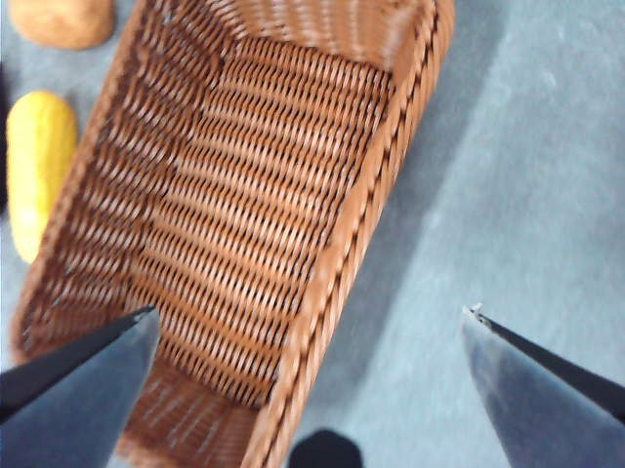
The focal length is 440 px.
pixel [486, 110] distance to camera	26.0 cm
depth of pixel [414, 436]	25.2 cm
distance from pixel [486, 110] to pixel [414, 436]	19.3 cm
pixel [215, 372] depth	28.4 cm
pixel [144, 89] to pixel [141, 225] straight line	9.0 cm
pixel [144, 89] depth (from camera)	27.5 cm
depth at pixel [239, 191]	29.3 cm
